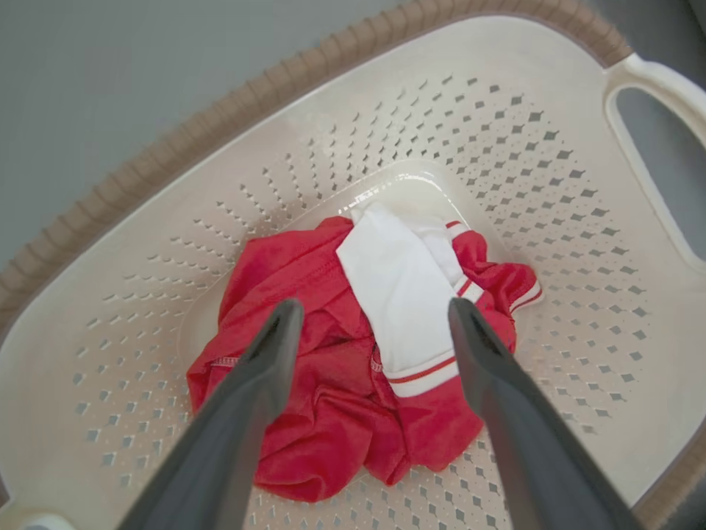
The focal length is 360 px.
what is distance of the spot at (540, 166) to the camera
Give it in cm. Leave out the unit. 20.6
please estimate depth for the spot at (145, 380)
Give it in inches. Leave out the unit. 7.7
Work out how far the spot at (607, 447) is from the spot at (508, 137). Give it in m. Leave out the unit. 0.179
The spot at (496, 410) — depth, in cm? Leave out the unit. 7.1
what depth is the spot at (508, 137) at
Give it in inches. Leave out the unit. 8.1
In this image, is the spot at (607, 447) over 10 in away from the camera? No
